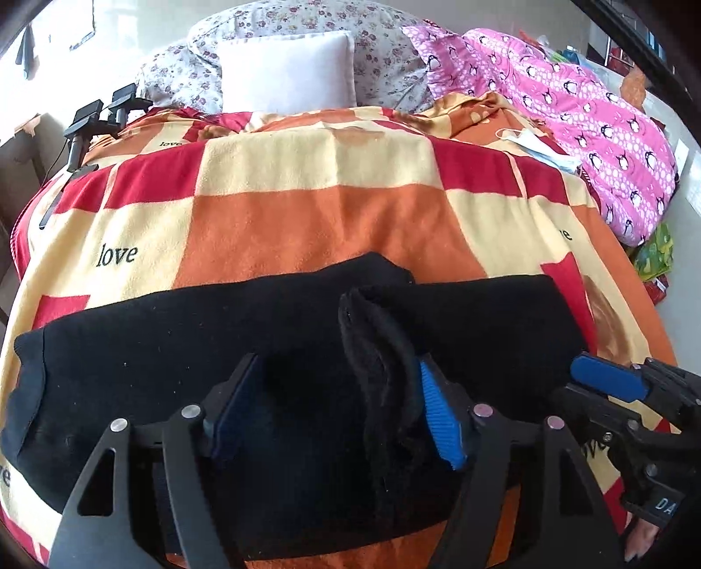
Input: Can you tell me which is farther away, the spot at x=182, y=362 or the spot at x=411, y=412?
Output: the spot at x=182, y=362
Input: Point to a white pillow. Answer NOT_FOUND if you can't see it.
Output: x=285, y=75
Input: nearer the camera? the spot at x=455, y=226 or the spot at x=344, y=278
Output: the spot at x=344, y=278
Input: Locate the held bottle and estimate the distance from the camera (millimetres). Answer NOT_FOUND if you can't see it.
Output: NOT_FOUND
Input: Give the pixel coordinates of the face mask. Answer NOT_FOUND if you can't see it.
Output: x=539, y=149
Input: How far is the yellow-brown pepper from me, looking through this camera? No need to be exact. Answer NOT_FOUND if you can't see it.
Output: NOT_FOUND
